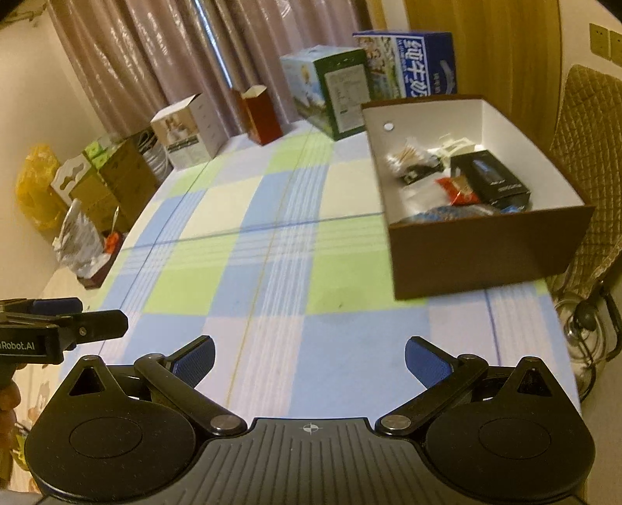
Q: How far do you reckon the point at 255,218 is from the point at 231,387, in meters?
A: 0.303
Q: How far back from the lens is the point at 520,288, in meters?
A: 0.286
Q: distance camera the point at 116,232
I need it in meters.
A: 1.132
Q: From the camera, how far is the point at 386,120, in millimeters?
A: 474
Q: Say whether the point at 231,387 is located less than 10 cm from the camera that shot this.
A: no
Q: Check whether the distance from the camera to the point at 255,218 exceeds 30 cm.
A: yes
